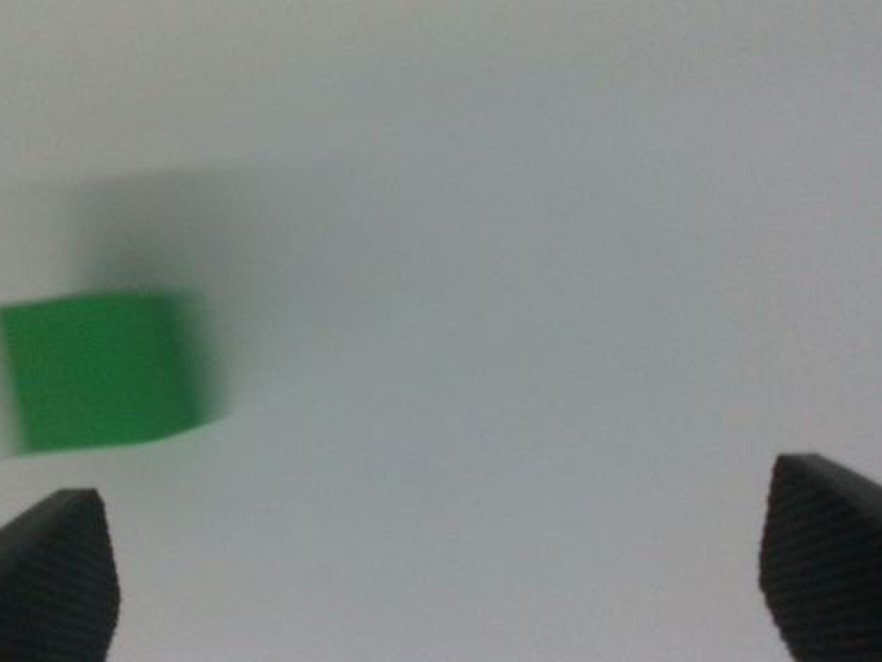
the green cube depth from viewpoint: 10.0 inches
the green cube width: 2.4 inches
